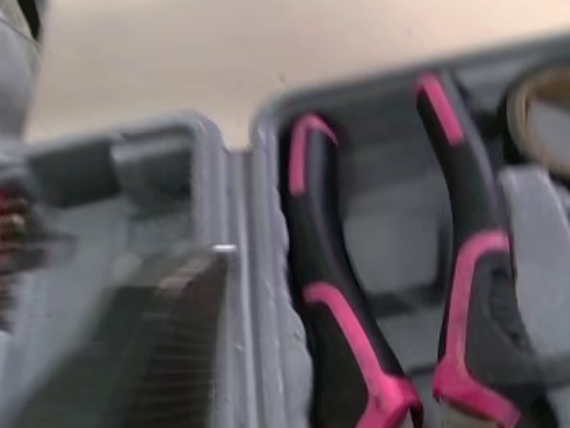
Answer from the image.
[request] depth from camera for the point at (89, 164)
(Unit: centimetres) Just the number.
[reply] 20.3
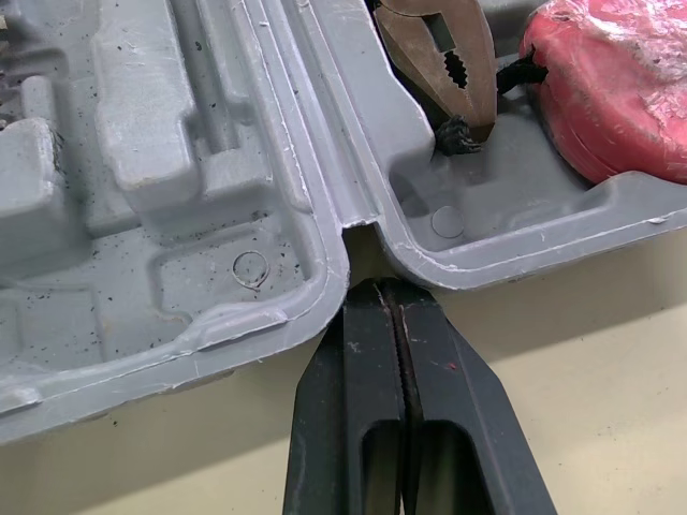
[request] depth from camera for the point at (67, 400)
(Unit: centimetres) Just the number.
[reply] 6.8
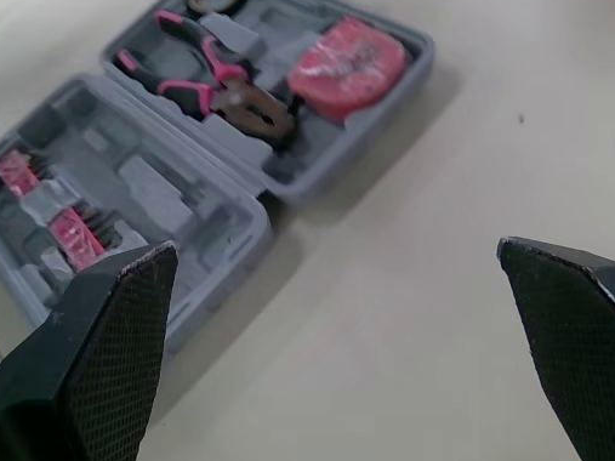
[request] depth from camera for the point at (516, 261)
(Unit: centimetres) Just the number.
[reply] 9.7
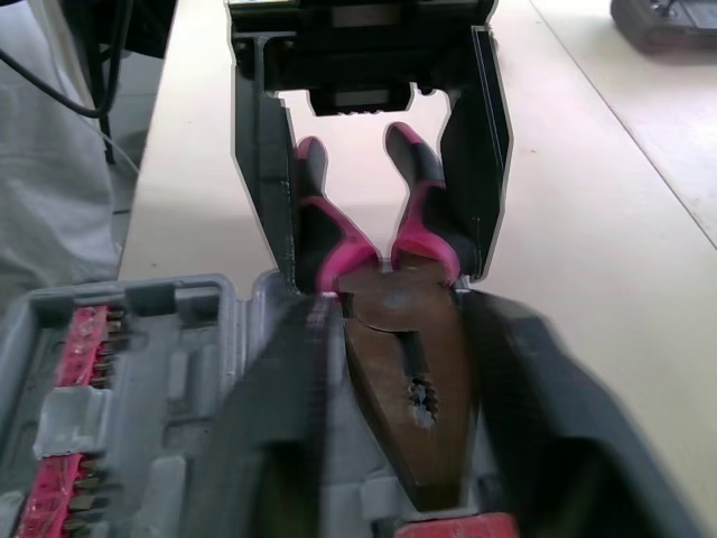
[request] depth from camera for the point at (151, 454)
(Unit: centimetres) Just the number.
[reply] 20.1
